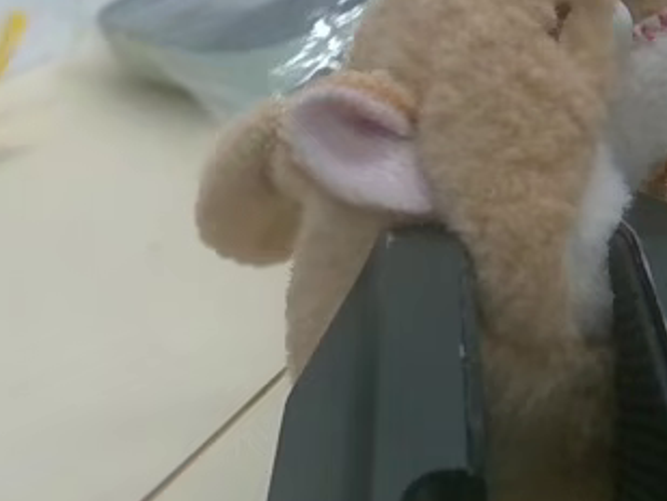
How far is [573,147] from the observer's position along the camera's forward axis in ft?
0.263

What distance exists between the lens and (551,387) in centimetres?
7.5

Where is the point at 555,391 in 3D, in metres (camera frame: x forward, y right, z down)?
(0.075, 0.020, 0.012)

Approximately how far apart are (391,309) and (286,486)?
0.015 meters

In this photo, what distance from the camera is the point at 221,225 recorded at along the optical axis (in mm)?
112

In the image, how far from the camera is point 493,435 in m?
0.078

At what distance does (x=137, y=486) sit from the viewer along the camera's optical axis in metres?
0.287

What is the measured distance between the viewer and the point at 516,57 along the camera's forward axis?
0.084m

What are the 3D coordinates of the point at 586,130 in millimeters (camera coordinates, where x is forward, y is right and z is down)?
(82, 25, -12)

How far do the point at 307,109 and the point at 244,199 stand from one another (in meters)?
0.022

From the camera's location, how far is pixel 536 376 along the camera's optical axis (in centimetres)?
7.5

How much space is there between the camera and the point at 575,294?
0.075 metres

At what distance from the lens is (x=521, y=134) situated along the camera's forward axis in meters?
0.080

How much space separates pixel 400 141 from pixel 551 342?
0.083ft

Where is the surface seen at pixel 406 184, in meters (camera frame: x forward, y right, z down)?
(0.083, 0.007, -0.007)

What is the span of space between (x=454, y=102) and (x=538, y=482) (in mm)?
37

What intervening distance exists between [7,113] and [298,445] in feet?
1.643
